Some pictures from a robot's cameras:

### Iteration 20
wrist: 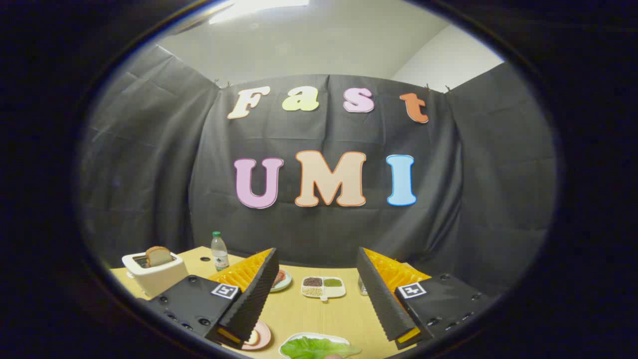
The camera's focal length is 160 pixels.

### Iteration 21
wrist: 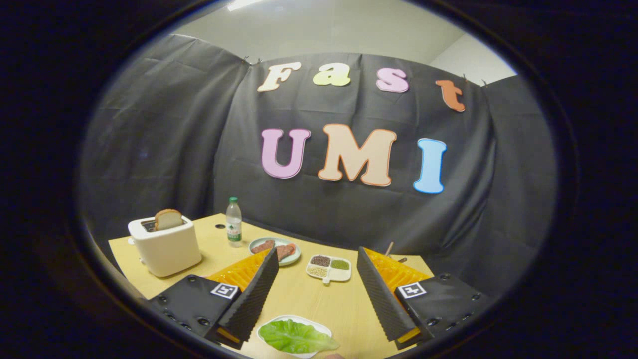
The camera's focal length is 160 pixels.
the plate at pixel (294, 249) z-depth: 620 millimetres
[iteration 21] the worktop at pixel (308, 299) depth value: 354 millimetres
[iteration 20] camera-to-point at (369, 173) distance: 795 millimetres
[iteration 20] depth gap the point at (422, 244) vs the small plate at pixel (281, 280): 208 millimetres
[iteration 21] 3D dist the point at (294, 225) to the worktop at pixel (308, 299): 535 millimetres
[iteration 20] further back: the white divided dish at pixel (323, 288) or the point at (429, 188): The point at (429, 188)
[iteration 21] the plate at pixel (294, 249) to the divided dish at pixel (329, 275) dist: 207 millimetres
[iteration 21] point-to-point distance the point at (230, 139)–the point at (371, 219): 1028 millimetres
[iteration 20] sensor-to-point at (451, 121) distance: 759 millimetres
